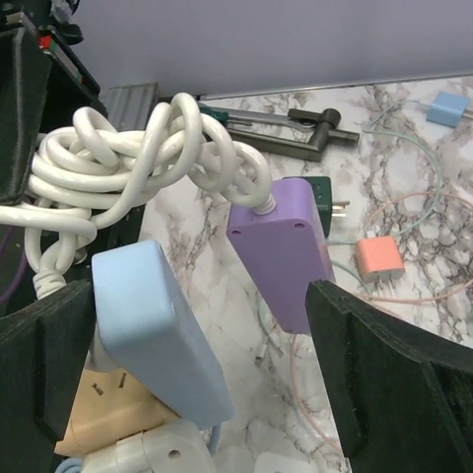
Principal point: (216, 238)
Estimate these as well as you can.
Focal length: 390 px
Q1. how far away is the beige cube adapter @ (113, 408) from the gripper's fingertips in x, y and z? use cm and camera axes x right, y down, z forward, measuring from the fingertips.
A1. (-4.2, 6.0, 3.1)

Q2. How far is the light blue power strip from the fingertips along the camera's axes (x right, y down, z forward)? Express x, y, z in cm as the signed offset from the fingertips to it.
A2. (-1.5, 1.2, -2.2)

